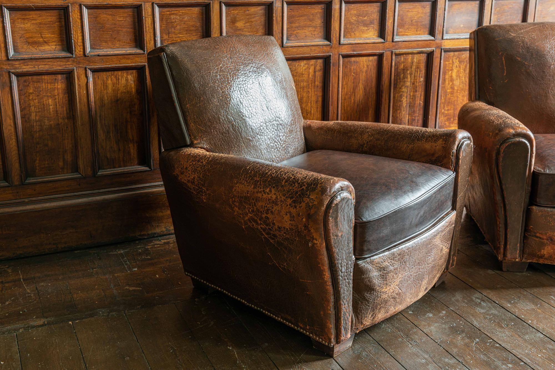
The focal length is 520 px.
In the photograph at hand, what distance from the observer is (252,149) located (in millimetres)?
1812

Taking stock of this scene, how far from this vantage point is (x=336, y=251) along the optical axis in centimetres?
133

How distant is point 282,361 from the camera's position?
1.48m

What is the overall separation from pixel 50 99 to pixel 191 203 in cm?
86

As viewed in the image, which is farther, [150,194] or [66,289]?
[150,194]

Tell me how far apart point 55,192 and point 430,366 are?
1589 millimetres

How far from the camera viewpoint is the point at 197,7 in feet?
7.14

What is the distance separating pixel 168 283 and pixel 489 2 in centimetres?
219

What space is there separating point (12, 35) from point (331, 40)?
1.36m

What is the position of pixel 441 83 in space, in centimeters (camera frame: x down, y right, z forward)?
(-55, 88, 277)

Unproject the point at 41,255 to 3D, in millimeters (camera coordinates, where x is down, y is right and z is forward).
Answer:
(293, -987, 2150)

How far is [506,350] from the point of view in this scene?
1.52 m

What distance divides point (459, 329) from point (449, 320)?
5 centimetres

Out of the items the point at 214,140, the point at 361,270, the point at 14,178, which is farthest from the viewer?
the point at 14,178

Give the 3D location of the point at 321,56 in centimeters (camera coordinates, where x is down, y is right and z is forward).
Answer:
(-61, 21, 245)

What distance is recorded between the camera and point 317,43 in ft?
7.95

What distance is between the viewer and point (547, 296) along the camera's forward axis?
71.4 inches

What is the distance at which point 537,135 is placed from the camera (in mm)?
2174

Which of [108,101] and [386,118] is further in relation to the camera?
[386,118]

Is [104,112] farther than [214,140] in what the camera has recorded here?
Yes

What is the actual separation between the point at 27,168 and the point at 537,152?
78.8 inches

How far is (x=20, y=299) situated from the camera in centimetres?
181

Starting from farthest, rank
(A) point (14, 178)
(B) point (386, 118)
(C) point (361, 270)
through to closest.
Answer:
(B) point (386, 118) → (A) point (14, 178) → (C) point (361, 270)
